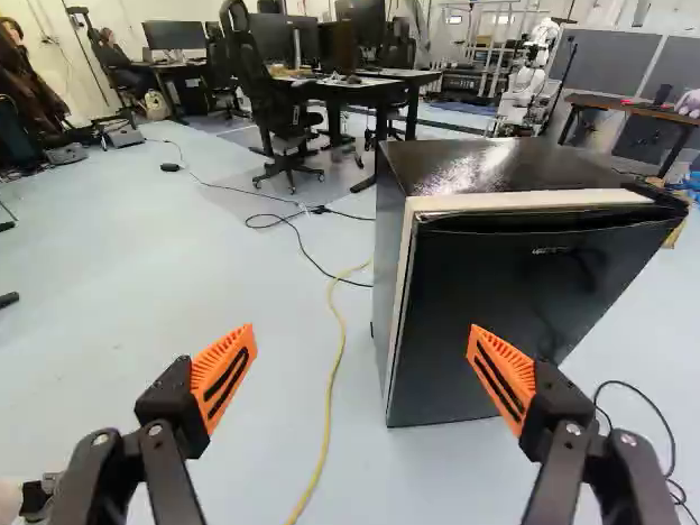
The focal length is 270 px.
From the camera's point of view, is the spot at pixel (461, 397) or the black mini fridge at (508, 315) farther away? Reply in plain English.
The spot at pixel (461, 397) is farther.
Quick one: depth of the floor at (238, 275)? Reply in plain English.
I'd estimate 151.1 cm.
Estimate the distance from the camera to the spot at pixel (153, 434). Reply in plain English.
I'd estimate 10.1 cm.
Which object, the spot at pixel (559, 162) or the spot at pixel (206, 278), has more distance to the camera? Reply in plain English.
The spot at pixel (206, 278), by depth.
